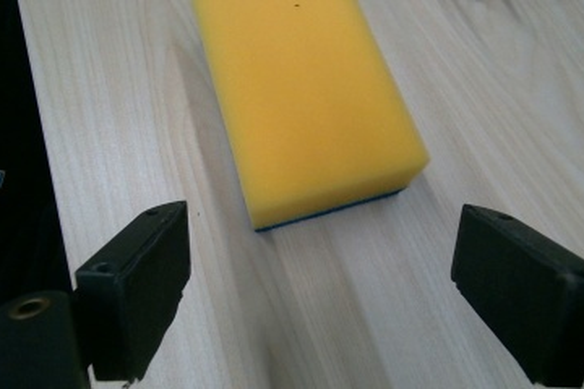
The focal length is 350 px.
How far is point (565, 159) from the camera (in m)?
0.17
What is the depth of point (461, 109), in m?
0.17
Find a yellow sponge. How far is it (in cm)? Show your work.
Position in the image: (328, 149)
Edges: (224, 116), (389, 72)
Size in pixels = √((389 − 224)² + (116 − 72)²) = 171 px
Physical size ≈ 6.7 cm
Depth = focal length × physical size ÷ size in pixels = 350 × 6.7 ÷ 171 = 13.7 cm
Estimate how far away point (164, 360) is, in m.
0.14
